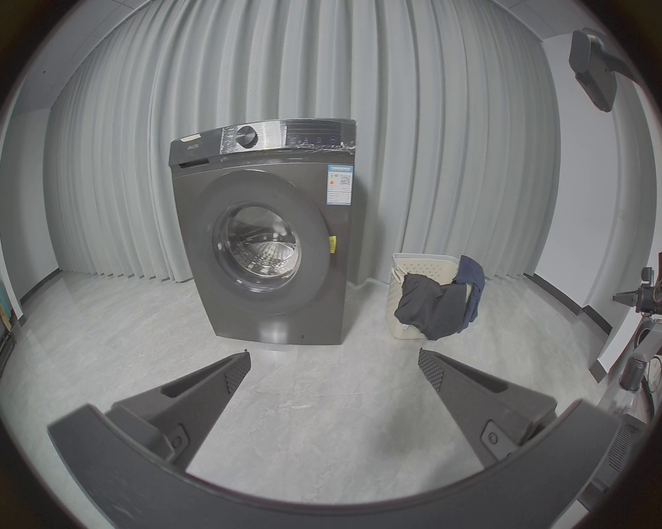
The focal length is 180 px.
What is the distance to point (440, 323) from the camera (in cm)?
66.9

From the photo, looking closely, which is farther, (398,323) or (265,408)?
(398,323)

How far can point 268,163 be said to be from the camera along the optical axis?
0.44 m

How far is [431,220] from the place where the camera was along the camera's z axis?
1057 millimetres

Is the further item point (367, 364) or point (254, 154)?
point (367, 364)

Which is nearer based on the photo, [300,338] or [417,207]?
[300,338]

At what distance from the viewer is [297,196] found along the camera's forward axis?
0.45 metres

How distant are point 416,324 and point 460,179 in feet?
3.23

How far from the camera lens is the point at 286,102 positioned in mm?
758

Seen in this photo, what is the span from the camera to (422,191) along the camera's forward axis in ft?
3.29

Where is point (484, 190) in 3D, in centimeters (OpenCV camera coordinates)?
(116.0, -55.4, 103.1)

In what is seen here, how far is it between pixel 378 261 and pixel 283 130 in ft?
3.30

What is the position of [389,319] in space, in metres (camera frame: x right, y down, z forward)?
(0.300, 0.285, 0.877)

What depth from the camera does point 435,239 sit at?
1.16 meters

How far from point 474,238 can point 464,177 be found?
0.50 metres

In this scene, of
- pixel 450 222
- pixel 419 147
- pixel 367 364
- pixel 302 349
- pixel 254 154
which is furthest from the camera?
pixel 450 222

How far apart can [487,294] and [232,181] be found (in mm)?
1725

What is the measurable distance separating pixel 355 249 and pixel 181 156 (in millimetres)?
988

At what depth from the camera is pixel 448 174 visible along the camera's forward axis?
37.97 inches

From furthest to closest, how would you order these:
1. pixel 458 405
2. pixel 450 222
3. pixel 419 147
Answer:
1. pixel 450 222
2. pixel 419 147
3. pixel 458 405

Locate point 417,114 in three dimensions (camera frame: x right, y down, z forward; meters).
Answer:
(0.503, -0.866, 0.780)

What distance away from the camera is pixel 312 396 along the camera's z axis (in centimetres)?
55.2

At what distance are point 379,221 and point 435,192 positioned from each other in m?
0.41
